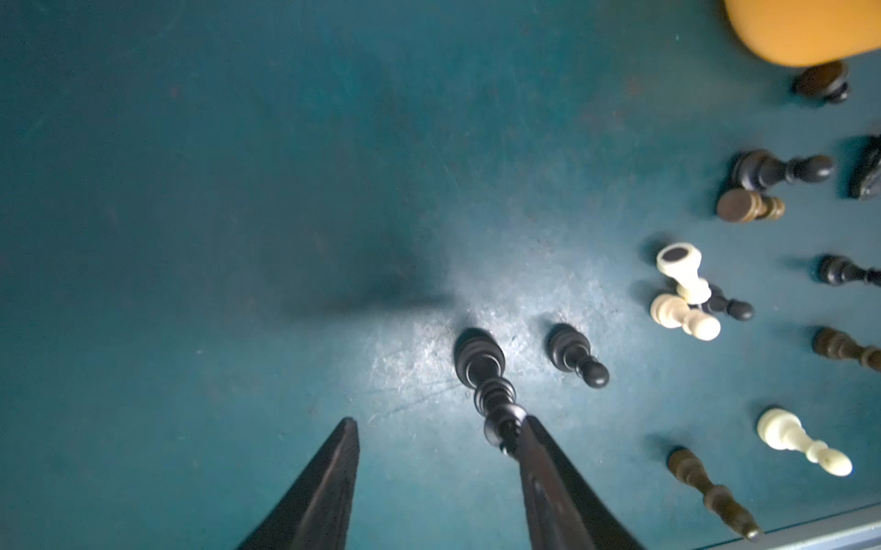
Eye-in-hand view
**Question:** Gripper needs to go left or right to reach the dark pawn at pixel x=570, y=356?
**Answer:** right

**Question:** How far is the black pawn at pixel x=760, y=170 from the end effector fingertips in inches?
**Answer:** 7 inches

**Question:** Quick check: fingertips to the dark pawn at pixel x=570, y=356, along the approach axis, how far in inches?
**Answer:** 2 inches

